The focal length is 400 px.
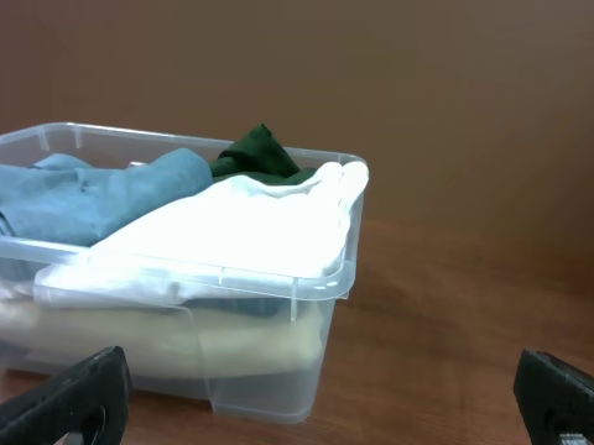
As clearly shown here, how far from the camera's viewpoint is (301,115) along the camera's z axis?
1.926 feet

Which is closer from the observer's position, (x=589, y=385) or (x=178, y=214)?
(x=589, y=385)

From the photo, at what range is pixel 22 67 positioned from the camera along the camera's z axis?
2.231 ft

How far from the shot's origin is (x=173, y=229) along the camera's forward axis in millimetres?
299

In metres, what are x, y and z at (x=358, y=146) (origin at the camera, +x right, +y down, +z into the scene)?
(0.091, -0.112, 0.584)

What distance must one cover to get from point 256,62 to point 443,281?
1.281 ft

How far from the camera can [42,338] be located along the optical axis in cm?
30.5

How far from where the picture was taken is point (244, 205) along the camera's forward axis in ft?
1.080

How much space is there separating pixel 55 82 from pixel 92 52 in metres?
0.093

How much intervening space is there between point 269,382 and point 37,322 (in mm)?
169

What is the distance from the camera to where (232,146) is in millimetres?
464

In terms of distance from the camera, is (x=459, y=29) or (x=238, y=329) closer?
(x=238, y=329)

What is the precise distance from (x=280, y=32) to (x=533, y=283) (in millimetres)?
465

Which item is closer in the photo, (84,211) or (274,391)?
(274,391)

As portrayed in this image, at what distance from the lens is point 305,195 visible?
0.319 m

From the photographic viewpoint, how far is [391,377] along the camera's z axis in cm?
33.7

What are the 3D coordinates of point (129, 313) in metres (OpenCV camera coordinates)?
(-0.110, 0.060, 0.275)
